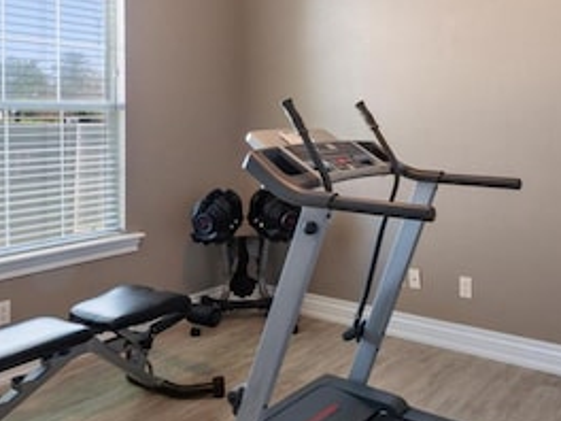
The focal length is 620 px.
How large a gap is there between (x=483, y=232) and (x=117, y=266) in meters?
2.17

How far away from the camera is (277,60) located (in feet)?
14.4

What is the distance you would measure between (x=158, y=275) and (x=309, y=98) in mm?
1543

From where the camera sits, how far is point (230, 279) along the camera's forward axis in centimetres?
440

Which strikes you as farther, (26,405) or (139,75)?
(139,75)

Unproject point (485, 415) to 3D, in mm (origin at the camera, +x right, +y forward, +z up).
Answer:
(945, 2894, -934)

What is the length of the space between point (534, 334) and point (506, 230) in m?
0.58

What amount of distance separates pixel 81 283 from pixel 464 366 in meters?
2.19

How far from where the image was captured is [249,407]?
2068mm

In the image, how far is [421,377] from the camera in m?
3.32

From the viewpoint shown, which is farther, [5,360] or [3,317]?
[3,317]

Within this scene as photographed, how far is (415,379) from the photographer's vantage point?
10.8 ft

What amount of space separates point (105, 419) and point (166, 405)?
0.28 meters

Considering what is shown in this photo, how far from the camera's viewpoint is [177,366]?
3.44 meters

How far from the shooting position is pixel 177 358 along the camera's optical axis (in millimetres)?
3571

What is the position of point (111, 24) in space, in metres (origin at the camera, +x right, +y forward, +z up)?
(-1.02, 3.74, 1.13)

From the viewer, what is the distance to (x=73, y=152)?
361cm

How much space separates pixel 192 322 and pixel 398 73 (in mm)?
2007

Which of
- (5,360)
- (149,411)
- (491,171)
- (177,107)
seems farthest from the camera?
(177,107)

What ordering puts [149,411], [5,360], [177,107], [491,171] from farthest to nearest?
[177,107], [491,171], [149,411], [5,360]

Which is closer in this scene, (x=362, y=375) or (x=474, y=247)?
(x=362, y=375)

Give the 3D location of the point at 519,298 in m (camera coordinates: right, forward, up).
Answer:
(1.33, 3.45, -0.48)

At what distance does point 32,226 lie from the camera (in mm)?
3438
